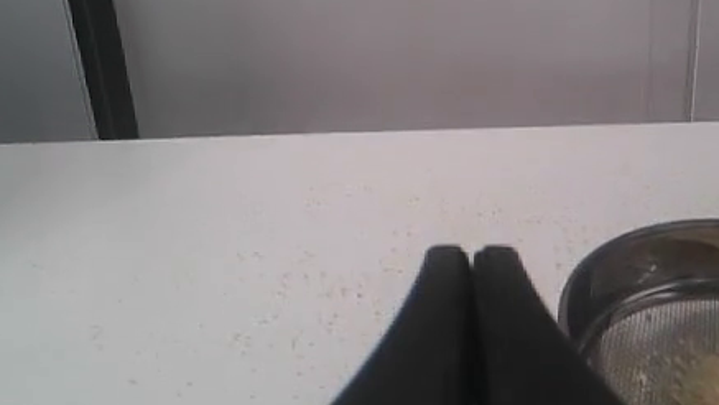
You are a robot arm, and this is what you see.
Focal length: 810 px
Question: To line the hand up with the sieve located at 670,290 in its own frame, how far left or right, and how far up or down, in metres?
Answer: right by 0.121 metres / down by 0.202 metres

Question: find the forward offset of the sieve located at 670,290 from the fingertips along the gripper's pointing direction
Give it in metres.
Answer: 0.298 metres

